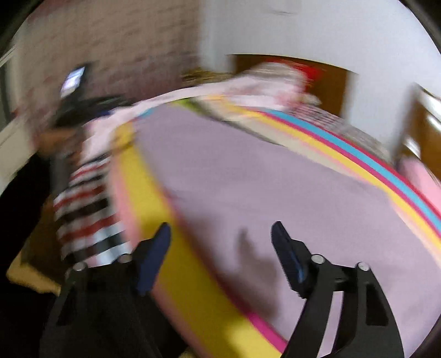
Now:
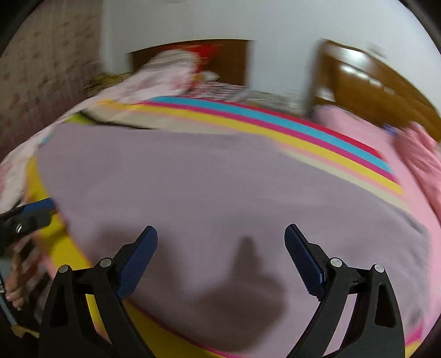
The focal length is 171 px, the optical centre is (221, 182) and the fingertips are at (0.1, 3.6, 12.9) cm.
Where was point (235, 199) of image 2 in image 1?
[364, 248]
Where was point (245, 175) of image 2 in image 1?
[371, 227]
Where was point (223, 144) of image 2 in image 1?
[354, 189]
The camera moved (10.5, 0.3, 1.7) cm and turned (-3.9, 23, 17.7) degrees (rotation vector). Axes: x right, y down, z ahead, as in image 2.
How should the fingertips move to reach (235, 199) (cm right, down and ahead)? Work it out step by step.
Match in image 1: (364, 248)
Lens distortion: too large to triangulate
Estimated depth ~ 18.9 cm
Right of the camera = (x - centre x) * depth / focal length = (235 - 221) * 18.9 / 171 = 1.5 cm
Down from the camera = (y - centre y) * depth / focal length = (199 - 182) * 18.9 / 171 = 1.9 cm
From the fingertips = (right, down, depth) - fingertips = (1.5, 1.9, 18.9) - (0.1, 3.6, 12.9) = (1.4, -1.7, 6.0) cm
Between the fingers? no
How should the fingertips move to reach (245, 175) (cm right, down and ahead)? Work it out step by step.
Match in image 1: (371, 227)
Lens distortion: too large to triangulate
Estimated depth ~ 21.8 cm
Right of the camera = (x - centre x) * depth / focal length = (245 - 221) * 21.8 / 171 = 3.1 cm
Down from the camera = (y - centre y) * depth / focal length = (175 - 182) * 21.8 / 171 = -0.9 cm
From the fingertips = (right, down, depth) - fingertips = (3.1, -0.9, 21.8) - (0.1, 3.6, 12.9) = (3.0, -4.5, 8.9) cm
Between the fingers? no
